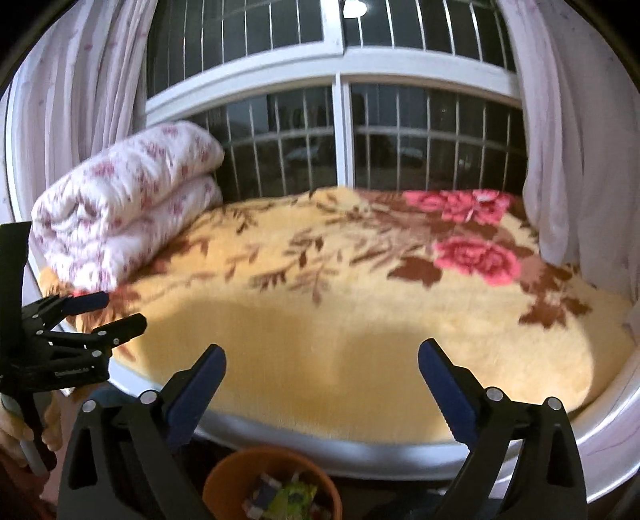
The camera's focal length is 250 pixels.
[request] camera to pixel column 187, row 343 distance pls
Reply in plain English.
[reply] About 26.7 cm from the camera.
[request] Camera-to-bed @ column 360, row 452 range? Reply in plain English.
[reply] It's roughly 31.4 cm from the lens.
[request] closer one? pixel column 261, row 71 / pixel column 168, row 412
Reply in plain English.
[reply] Pixel column 168, row 412.
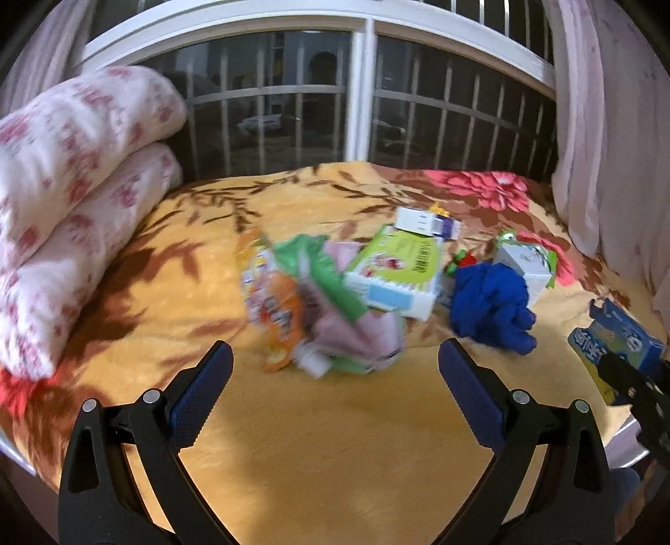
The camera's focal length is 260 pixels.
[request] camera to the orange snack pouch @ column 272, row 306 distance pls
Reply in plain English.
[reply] About 18.3 cm from the camera.
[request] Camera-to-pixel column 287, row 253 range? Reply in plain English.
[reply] It's roughly 21.5 cm from the lens.
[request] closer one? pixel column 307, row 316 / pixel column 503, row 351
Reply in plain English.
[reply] Pixel column 307, row 316.
